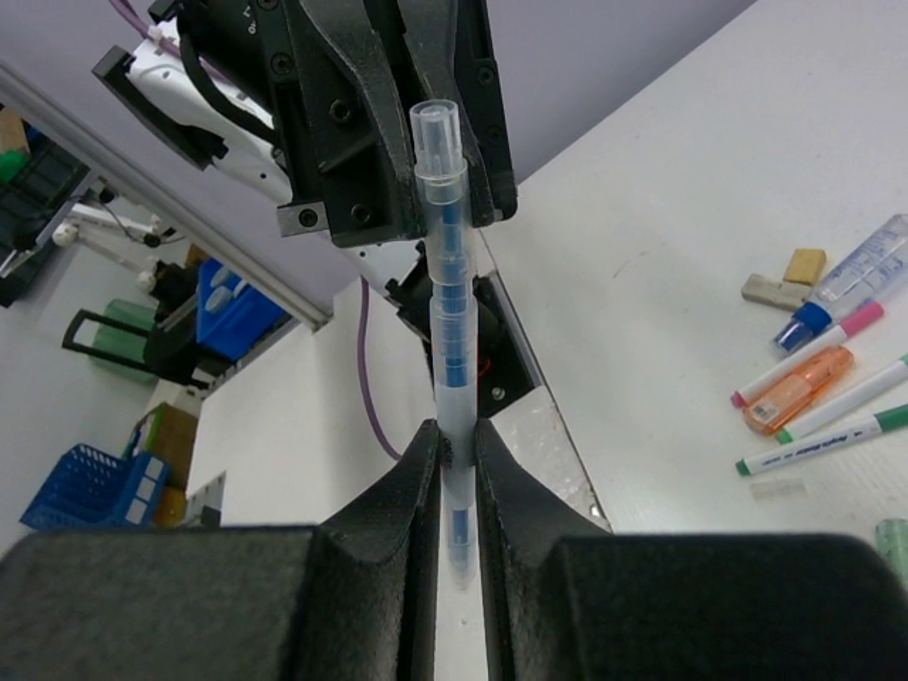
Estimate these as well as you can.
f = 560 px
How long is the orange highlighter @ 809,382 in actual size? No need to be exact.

About 9 centimetres.

